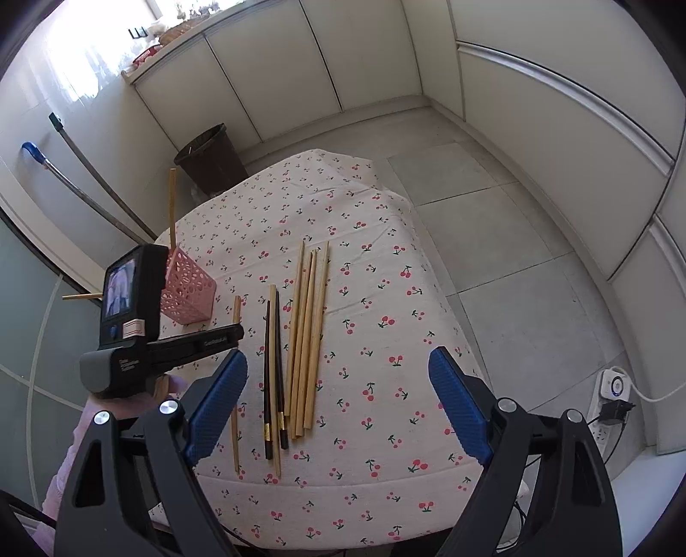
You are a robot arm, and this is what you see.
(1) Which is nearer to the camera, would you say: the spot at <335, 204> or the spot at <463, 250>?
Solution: The spot at <335, 204>
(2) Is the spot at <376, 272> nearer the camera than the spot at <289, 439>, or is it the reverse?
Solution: The spot at <289, 439>
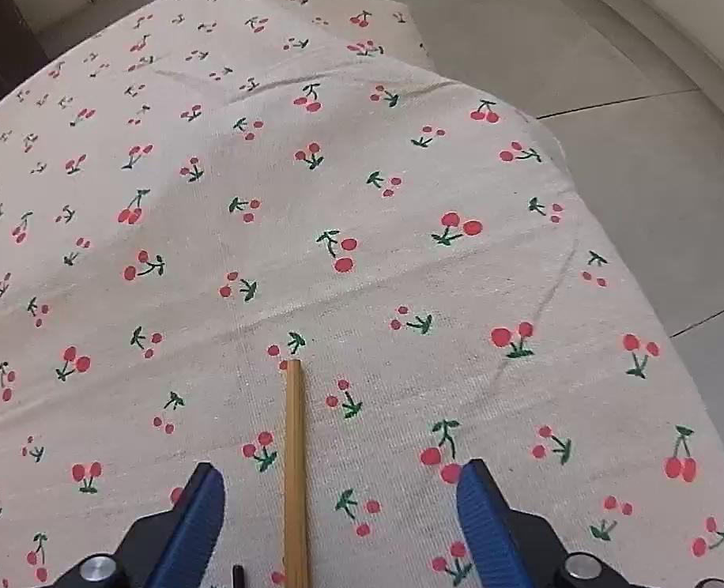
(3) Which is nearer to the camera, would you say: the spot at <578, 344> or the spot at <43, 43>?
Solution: The spot at <578, 344>
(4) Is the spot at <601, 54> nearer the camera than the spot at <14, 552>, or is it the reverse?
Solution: The spot at <14, 552>
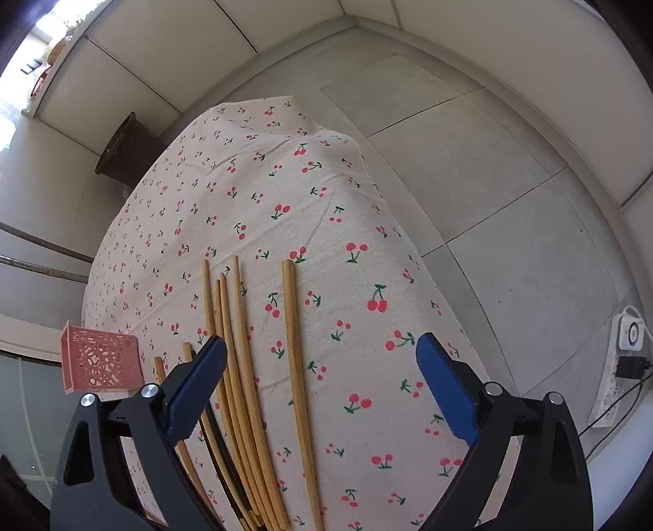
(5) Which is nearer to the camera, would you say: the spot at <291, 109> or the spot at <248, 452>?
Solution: The spot at <248, 452>
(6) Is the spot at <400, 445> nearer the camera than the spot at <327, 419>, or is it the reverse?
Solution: The spot at <400, 445>
